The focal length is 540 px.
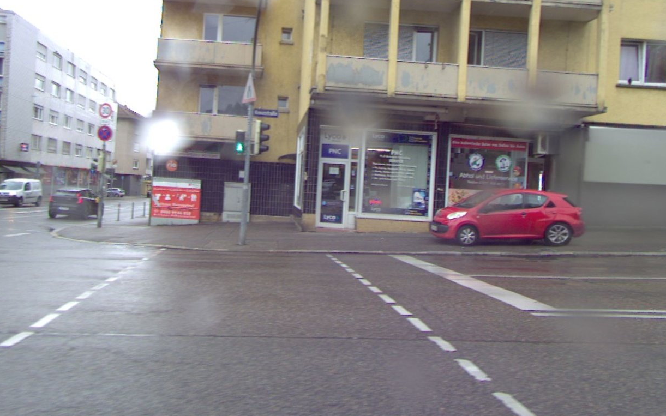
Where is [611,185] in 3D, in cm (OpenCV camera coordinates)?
(897, -73, 1883)

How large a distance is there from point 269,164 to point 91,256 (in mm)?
12680

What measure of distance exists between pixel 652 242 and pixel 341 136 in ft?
29.5

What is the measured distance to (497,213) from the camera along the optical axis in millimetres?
14897

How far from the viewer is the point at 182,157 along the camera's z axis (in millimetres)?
22344

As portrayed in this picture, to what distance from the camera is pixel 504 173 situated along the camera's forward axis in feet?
62.0

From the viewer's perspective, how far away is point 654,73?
18.9 m

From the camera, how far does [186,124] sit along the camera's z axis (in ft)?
69.3

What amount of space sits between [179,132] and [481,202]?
12189 mm

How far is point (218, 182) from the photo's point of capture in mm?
22596

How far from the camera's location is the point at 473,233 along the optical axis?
589 inches

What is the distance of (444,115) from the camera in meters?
17.5

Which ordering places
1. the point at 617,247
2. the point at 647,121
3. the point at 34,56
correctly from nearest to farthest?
the point at 617,247, the point at 647,121, the point at 34,56

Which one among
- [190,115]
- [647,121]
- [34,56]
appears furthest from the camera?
[34,56]

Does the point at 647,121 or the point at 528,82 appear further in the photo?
the point at 647,121

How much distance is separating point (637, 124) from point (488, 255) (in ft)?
27.5

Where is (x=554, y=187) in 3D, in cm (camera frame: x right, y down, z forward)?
(707, -66, 1850)

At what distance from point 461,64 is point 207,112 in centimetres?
1018

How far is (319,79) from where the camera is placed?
15487 mm

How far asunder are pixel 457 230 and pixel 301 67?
28.4 ft

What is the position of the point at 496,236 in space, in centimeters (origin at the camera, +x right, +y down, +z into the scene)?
(431, 72, 1515)

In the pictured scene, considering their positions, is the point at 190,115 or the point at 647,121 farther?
the point at 190,115

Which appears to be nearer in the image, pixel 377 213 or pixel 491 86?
pixel 491 86
